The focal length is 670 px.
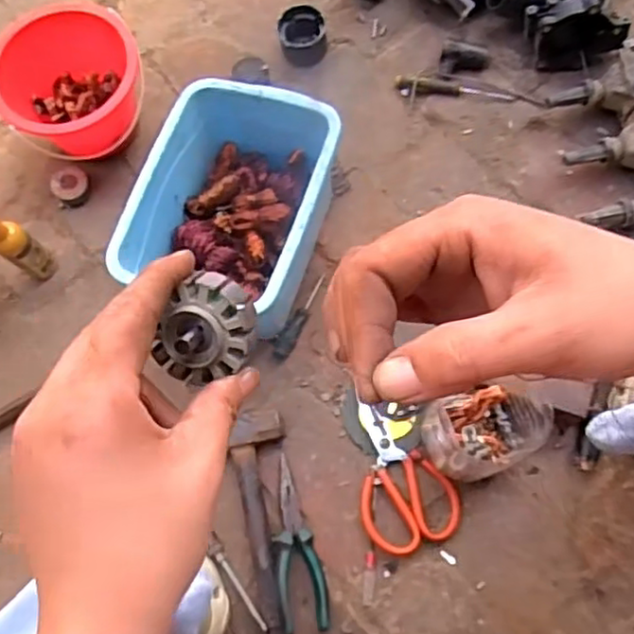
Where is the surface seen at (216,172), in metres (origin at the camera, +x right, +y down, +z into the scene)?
(-0.127, -0.182, 0.845)

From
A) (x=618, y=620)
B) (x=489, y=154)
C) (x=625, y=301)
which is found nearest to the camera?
(x=625, y=301)

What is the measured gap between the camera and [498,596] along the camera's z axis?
72.0 centimetres

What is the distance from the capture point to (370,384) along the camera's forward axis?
221mm

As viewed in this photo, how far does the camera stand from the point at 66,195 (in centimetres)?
87.4

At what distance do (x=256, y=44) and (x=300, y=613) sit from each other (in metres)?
0.727

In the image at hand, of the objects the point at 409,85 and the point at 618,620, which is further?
the point at 409,85

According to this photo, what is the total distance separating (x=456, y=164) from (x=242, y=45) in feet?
1.128

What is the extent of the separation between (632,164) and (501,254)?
678mm

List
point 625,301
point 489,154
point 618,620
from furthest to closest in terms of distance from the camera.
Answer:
point 489,154
point 618,620
point 625,301

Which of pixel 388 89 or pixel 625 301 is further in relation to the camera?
pixel 388 89

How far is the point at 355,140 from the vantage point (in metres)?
0.874

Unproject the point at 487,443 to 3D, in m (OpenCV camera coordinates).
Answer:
(0.175, 0.129, 0.685)

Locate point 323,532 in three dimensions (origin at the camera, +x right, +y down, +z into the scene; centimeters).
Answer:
(0.7, 24.2, 75.2)

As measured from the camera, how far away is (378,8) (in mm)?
925

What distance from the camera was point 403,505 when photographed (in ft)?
2.440

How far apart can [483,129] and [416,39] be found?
0.161m

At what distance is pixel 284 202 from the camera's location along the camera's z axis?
781 millimetres

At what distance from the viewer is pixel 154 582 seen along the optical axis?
0.230 meters

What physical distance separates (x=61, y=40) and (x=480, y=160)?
56.0cm

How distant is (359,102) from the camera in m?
0.888

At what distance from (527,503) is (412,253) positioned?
59.8 centimetres

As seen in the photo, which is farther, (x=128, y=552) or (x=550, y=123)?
(x=550, y=123)
